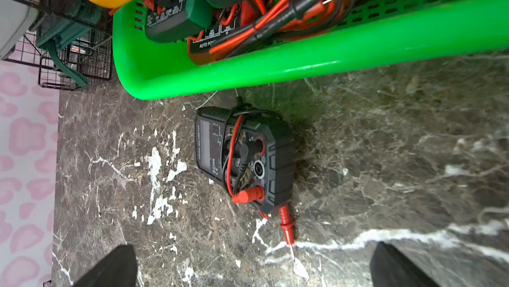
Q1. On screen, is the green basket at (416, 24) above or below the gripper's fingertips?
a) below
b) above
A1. b

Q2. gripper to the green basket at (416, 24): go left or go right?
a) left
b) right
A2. b

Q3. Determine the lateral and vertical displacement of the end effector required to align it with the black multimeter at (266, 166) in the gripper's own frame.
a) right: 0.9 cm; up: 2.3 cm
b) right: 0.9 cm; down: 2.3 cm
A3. b

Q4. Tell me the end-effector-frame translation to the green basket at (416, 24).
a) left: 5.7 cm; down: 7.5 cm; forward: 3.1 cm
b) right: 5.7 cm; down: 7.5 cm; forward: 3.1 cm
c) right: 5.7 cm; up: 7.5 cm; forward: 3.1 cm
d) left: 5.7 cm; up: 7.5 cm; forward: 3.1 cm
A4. c

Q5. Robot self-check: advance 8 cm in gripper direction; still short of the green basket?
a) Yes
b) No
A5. b

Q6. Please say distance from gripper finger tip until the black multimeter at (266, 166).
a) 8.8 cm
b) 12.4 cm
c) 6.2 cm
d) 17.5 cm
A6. a

